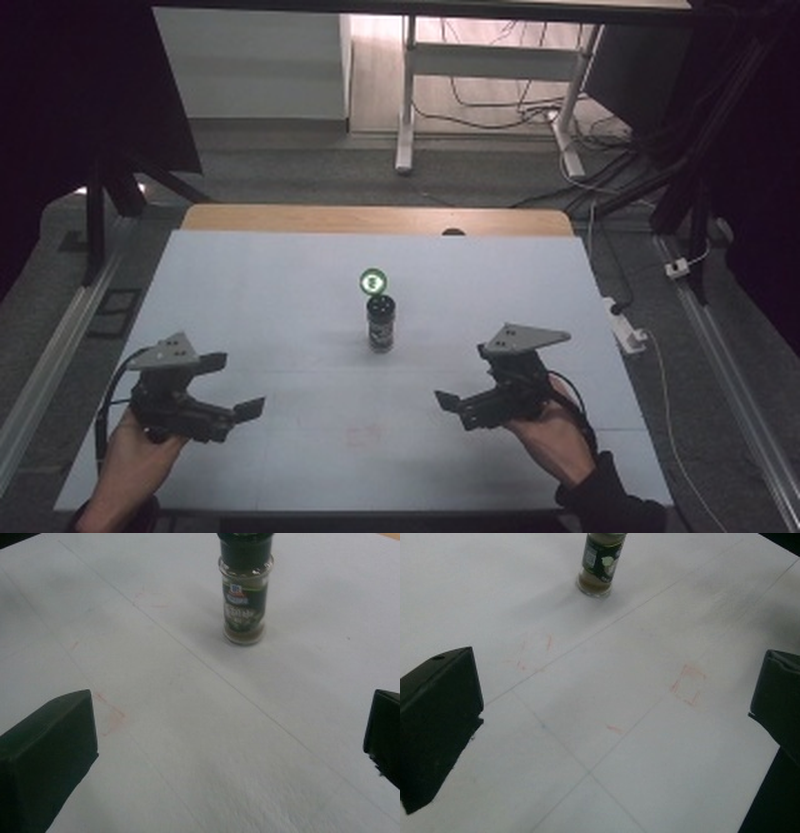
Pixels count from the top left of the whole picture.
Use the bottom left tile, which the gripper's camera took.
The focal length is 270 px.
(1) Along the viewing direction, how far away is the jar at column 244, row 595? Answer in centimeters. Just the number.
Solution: 21
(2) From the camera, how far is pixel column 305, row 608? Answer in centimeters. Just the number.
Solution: 28
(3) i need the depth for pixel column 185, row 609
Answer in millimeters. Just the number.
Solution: 302
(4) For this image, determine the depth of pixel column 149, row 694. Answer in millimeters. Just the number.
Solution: 242
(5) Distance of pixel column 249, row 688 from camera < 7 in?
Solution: Nope
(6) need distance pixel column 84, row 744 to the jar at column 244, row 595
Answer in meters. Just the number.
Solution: 0.18
